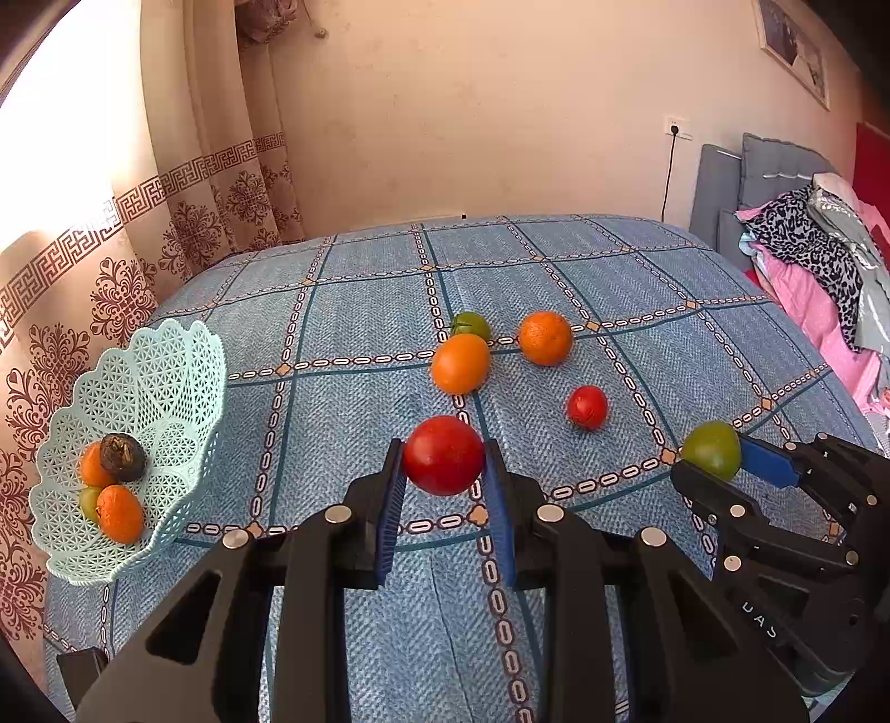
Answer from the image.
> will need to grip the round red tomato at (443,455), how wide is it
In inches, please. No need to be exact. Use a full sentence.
Edge to edge, the round red tomato at (443,455) spans 1 inch.
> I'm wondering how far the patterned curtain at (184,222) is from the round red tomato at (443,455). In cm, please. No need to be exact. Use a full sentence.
Going straight from the round red tomato at (443,455) to the patterned curtain at (184,222) covers 68 centimeters.
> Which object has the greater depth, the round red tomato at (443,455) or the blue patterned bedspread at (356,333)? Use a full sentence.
Seen from the camera, of the round red tomato at (443,455) and the blue patterned bedspread at (356,333) the further one is the blue patterned bedspread.
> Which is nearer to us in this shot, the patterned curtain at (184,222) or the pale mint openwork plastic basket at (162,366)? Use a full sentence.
Of the patterned curtain at (184,222) and the pale mint openwork plastic basket at (162,366), the camera is closer to the pale mint openwork plastic basket.
